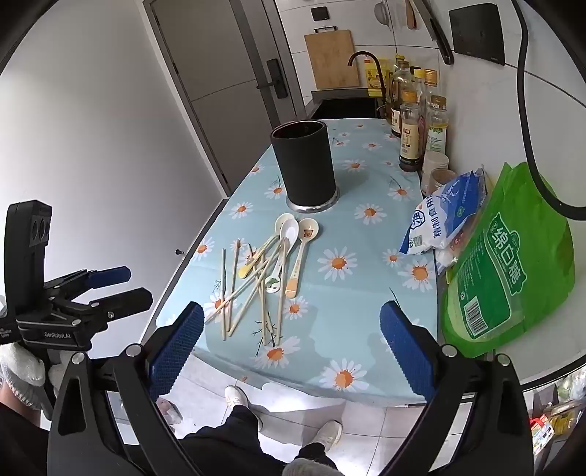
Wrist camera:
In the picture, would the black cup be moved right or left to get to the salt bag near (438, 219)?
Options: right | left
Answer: right
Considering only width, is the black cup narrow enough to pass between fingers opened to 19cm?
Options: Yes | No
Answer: Yes
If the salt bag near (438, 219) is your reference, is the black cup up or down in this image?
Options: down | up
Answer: up
